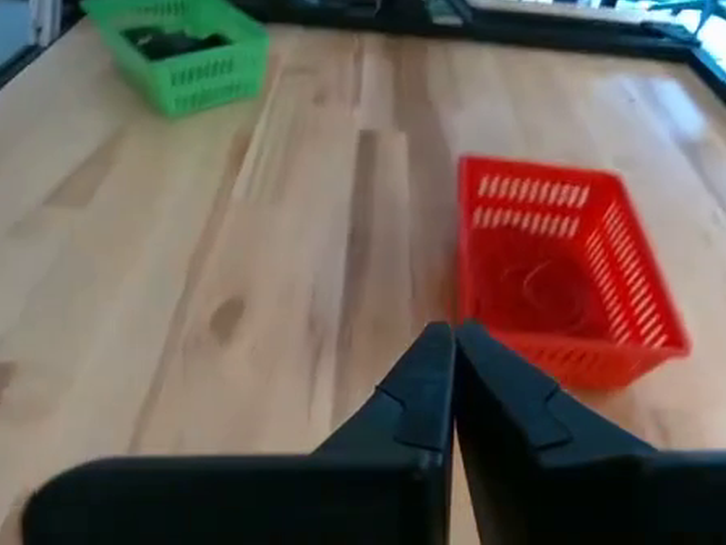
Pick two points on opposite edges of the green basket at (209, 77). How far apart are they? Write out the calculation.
Physical size ≈ 13.8 cm
Edge pixels: (115, 59), (266, 37)
Apparent size = √((266 - 115)² + (59 - 37)²) = 153 px
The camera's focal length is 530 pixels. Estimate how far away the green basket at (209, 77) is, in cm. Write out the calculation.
Depth = focal length × physical size / apparent size = 530 × 13.8 / 153 = 47.8 cm
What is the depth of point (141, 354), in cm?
28.5
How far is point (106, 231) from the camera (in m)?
0.348
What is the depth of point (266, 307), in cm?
31.7
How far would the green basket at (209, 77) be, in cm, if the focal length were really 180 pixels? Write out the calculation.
Depth = focal length × physical size / apparent size = 180 × 13.8 / 153 = 16.2 cm
